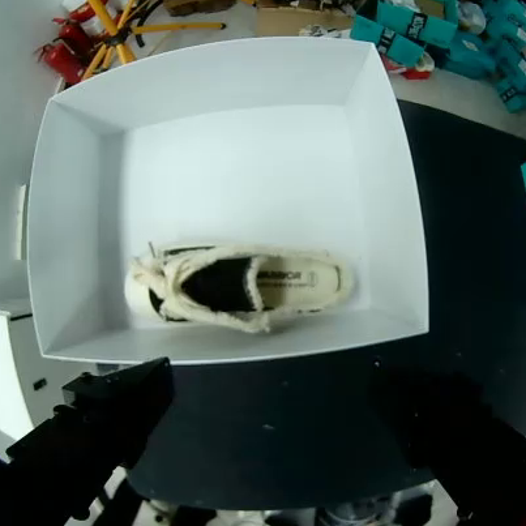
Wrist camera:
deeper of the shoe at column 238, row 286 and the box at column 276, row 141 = box
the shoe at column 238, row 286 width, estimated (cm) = 8
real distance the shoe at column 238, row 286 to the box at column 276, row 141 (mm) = 199
